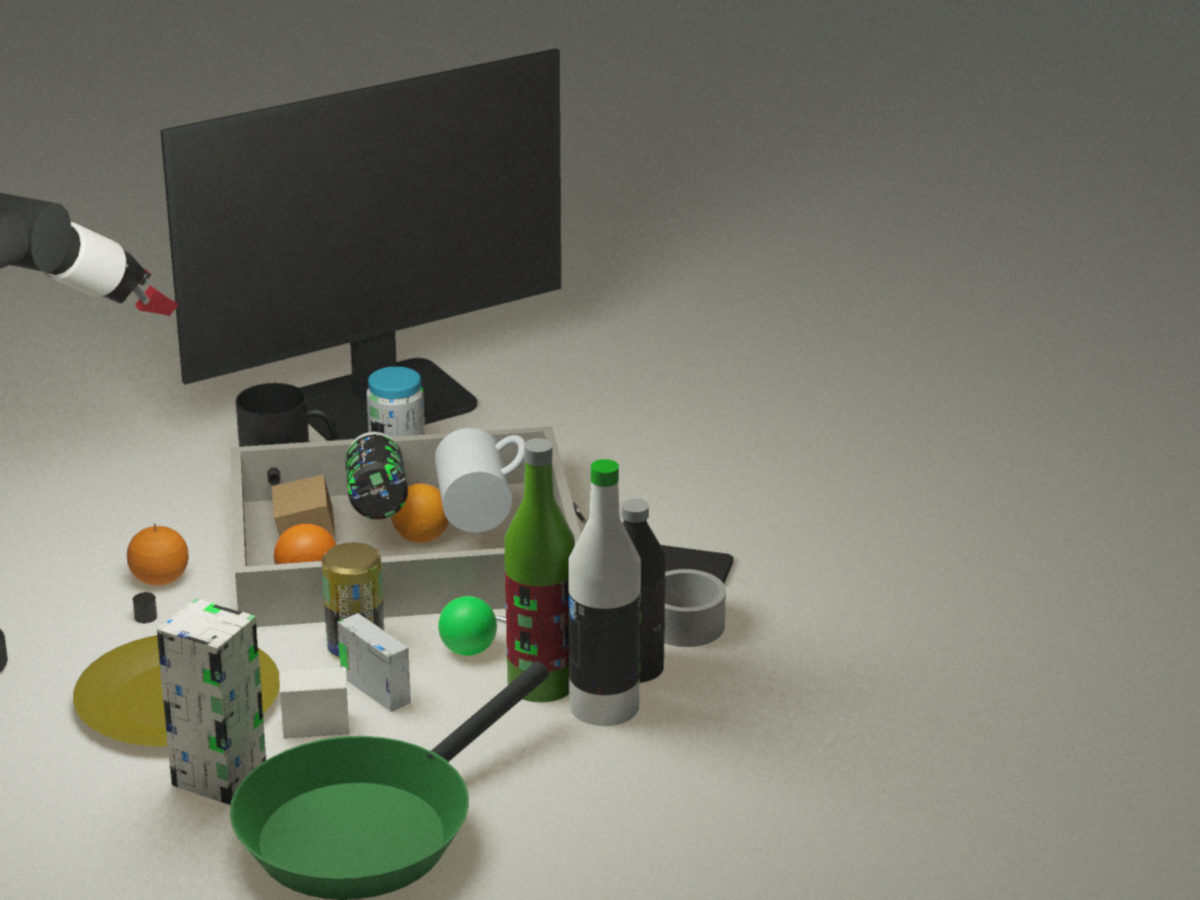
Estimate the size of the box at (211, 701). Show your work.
Actual span: about 21.0 cm
Opposite edges: (204, 601), (219, 801)
Span in pixels = sqrt((219 - 204)^2 + (801 - 601)^2) = 201 px
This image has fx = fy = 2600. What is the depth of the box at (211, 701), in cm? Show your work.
Depth = focal length * actual span / span in pixels = 2600 * 21.0 / 201 = 271.6 cm
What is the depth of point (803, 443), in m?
3.38
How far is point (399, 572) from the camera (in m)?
2.98
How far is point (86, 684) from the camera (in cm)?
286.5
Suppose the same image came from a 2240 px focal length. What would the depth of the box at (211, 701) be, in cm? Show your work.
Depth = focal length * actual span / span in pixels = 2240 * 21.0 / 201 = 234.0 cm
